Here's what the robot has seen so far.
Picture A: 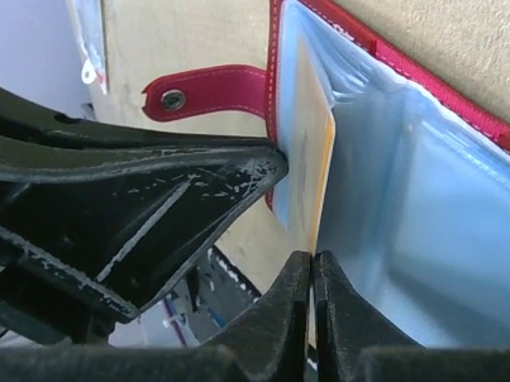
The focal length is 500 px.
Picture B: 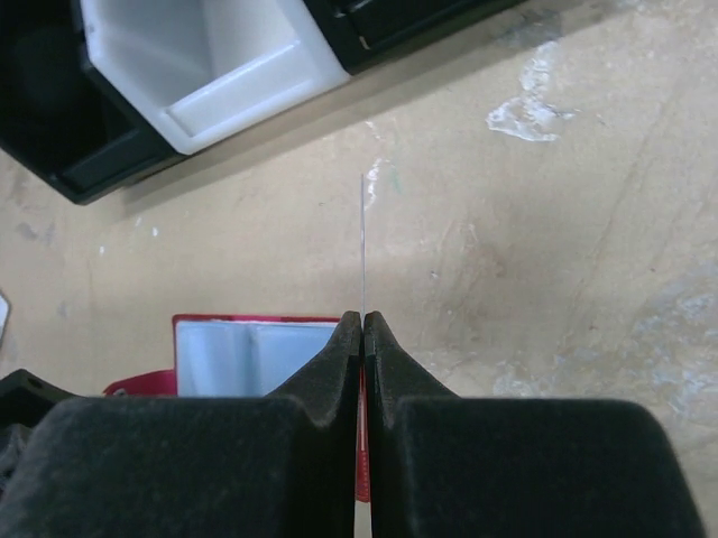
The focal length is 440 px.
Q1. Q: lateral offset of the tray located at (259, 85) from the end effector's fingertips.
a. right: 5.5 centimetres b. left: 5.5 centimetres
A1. b.

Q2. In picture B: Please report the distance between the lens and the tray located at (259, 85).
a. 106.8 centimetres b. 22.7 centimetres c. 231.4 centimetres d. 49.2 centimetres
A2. b.

